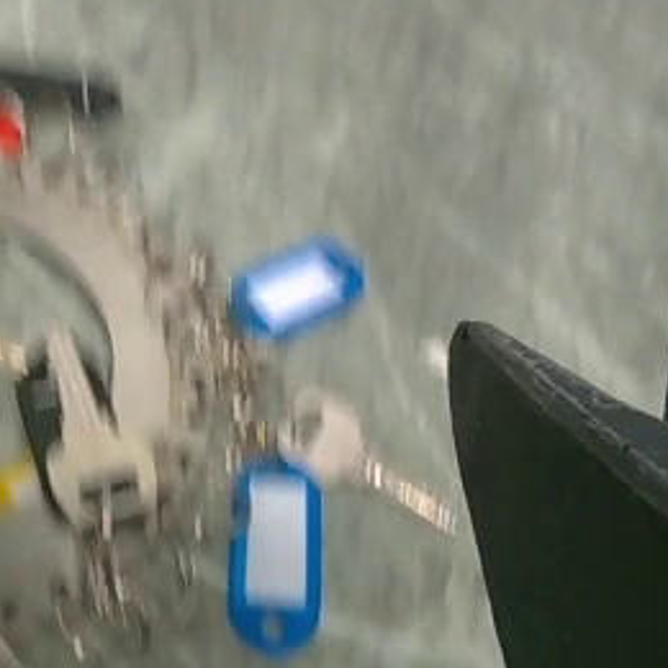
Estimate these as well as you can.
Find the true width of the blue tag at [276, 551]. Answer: Around 2.3 cm across.
